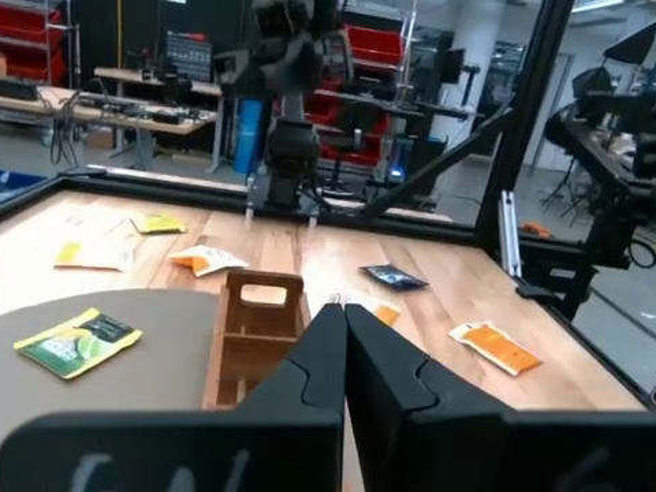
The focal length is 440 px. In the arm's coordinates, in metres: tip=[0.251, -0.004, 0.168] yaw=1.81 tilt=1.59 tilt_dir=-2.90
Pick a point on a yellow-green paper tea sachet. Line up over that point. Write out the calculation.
Yellow-green paper tea sachet: at (74, 346)
Going straight down, the gripper lands: below the image
Gap right in the image ≈ -0.173 m
Gap up in the image ≈ 0.220 m
Image right, in the arm's axes = (cos(yaw), sin(yaw)) = (cos(1.81), sin(1.81)) = (-0.237, 0.972)
Image up, in the arm's axes = (-sin(yaw), cos(yaw)) = (-0.972, -0.237)
Move = gap right · image right + gap up · image up = -0.173 · (-0.237, 0.972) + 0.220 · (-0.972, -0.237) = (-0.173, -0.220) m
Goal = tip + move = (0.251, -0.004) + (-0.173, -0.220) = (0.078, -0.224) m
Length of the move = √((-0.173)² + (-0.220)²) = 0.280 m
Lined up to begin with (within 0.02 m)? 0.280 ≥ 0.02, so no
